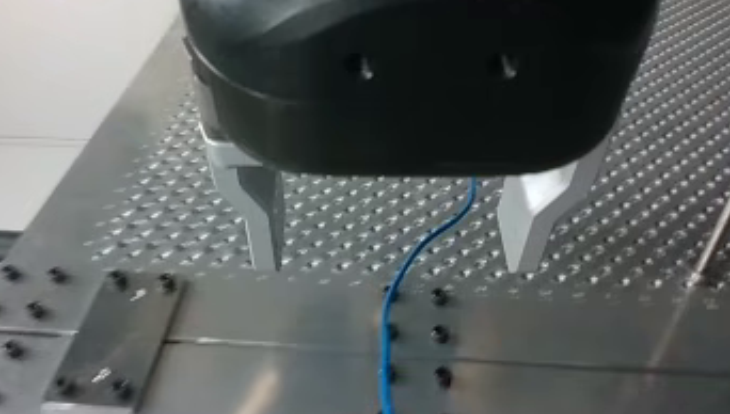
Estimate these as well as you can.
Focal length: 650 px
[INFO] the point at column 334, row 229 z distance from camera: 45 centimeters
[INFO] closest to lens, the point at column 41, row 402 or the point at column 52, row 255: The point at column 41, row 402
[INFO] camera-nearest of the point at column 199, row 314 and the point at column 114, row 56: The point at column 199, row 314
